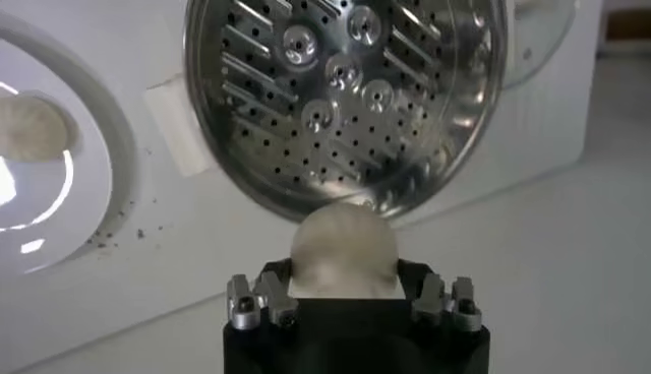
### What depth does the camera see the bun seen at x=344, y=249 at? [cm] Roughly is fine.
23cm

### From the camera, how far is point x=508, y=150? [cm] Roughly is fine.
64cm

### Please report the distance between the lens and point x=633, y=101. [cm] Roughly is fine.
92cm

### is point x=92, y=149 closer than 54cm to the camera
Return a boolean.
true

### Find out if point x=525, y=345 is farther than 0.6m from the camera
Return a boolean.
false

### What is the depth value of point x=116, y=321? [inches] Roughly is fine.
21in

